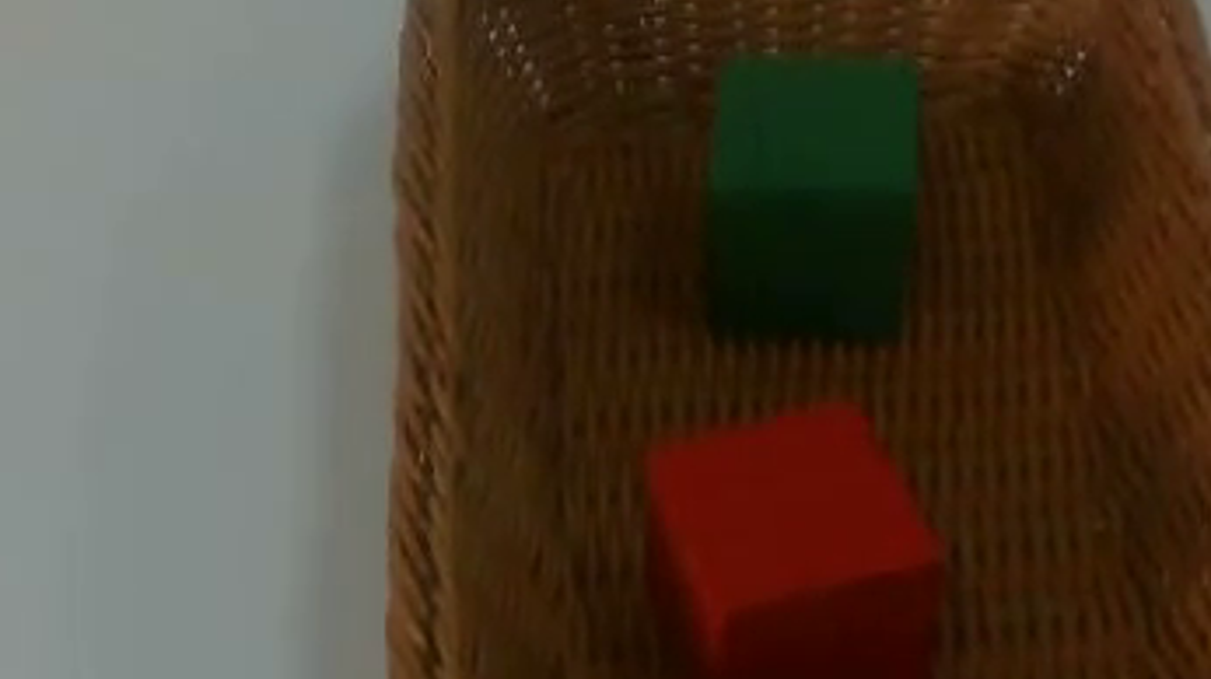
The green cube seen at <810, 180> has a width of 0.048 metres.
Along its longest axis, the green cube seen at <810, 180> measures 0.068 metres.
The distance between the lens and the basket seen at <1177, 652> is 0.475 metres.
